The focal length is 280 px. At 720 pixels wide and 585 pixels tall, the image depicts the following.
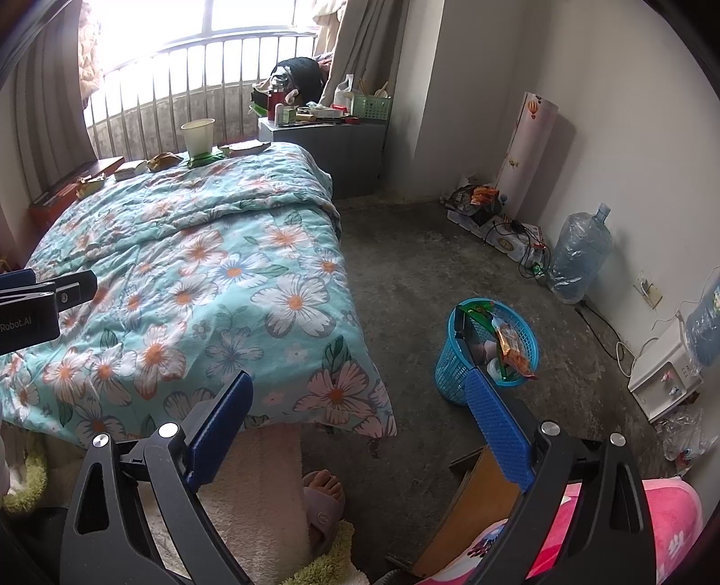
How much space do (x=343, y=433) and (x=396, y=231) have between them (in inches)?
35.64

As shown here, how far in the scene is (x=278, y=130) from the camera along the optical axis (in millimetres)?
971

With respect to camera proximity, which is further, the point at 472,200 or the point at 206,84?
the point at 206,84

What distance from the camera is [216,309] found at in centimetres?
21.7

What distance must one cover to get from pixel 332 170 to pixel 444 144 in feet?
2.013

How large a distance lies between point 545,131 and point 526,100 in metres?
0.174

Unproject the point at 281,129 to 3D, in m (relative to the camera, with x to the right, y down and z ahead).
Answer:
(-0.320, -0.702, 0.973)

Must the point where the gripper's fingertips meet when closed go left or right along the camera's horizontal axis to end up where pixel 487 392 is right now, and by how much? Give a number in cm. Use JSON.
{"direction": "right", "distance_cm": 4.7}

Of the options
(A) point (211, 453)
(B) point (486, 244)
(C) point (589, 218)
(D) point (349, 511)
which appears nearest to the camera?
(A) point (211, 453)

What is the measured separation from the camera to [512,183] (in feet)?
3.808

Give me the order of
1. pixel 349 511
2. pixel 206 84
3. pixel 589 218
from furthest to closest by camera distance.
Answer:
pixel 206 84 → pixel 589 218 → pixel 349 511

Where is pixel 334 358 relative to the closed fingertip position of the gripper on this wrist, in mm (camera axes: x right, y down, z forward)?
(-20, 12, 88)

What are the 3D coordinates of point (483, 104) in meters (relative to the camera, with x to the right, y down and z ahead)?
(0.684, -1.052, 1.122)

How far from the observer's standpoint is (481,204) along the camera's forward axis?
1139mm

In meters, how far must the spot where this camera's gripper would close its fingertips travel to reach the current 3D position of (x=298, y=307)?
0.122

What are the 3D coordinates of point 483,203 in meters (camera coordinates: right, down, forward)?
(0.589, -0.442, 1.148)

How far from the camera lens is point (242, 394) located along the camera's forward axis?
0.324ft

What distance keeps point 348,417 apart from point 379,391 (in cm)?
3.7

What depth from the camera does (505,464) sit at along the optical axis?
0.067 meters

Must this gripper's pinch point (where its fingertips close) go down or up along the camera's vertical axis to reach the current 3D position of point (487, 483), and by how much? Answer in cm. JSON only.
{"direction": "down", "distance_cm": 30.8}

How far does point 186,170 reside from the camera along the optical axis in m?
0.423

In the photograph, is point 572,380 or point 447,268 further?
point 447,268

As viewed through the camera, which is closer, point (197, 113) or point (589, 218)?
point (589, 218)

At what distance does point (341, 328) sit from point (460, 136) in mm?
1462

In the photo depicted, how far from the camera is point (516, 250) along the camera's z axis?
116.9 centimetres

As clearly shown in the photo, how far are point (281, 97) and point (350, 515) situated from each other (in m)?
1.596

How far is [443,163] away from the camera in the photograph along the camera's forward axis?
1334mm
